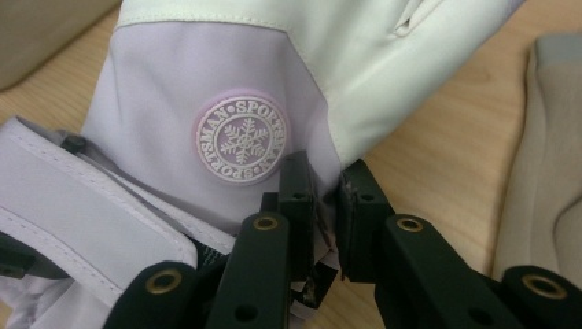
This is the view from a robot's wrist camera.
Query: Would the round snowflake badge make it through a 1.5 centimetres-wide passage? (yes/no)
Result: No
